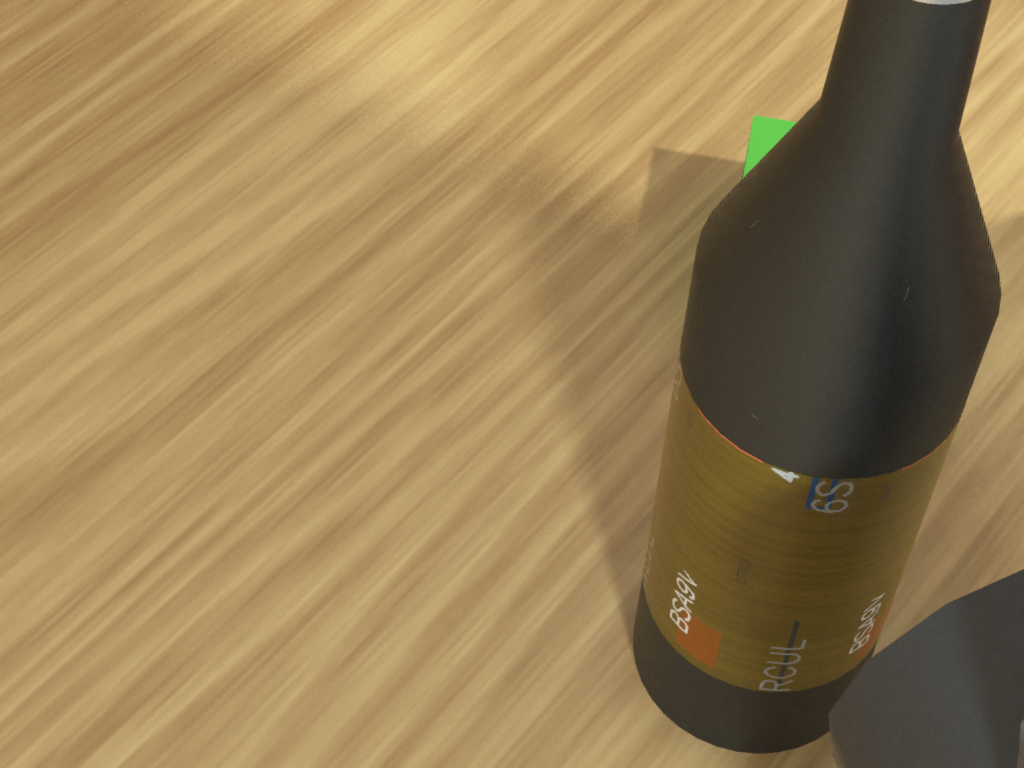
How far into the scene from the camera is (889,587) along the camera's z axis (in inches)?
20.82

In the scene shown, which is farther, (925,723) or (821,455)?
(821,455)

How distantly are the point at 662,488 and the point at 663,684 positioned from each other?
3.27 inches

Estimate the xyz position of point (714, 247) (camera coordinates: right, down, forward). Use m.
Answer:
(0.050, -0.033, 0.453)

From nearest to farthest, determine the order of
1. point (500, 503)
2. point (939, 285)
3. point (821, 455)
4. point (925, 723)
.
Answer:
point (925, 723), point (939, 285), point (821, 455), point (500, 503)

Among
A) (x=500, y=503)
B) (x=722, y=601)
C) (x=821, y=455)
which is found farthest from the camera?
(x=500, y=503)

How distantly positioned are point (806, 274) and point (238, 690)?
25.7 centimetres

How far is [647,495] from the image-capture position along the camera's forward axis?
64.4cm

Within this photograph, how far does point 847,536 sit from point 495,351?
222mm

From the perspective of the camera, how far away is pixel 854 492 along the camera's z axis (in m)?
0.47

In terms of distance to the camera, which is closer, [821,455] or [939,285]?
[939,285]

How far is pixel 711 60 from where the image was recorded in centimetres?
78.3

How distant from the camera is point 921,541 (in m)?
0.64

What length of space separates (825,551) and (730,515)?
0.03 metres

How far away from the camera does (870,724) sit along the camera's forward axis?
1.325 feet

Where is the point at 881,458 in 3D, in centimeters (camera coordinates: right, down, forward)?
(9.2, 1.9, 46.1)

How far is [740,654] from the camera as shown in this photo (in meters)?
0.54

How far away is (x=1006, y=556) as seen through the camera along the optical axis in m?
0.63

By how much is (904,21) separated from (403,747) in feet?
0.98

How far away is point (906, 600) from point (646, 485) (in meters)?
0.10

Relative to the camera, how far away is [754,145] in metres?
0.70

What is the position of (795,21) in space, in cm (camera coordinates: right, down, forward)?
(12.2, -15.7, 80.0)
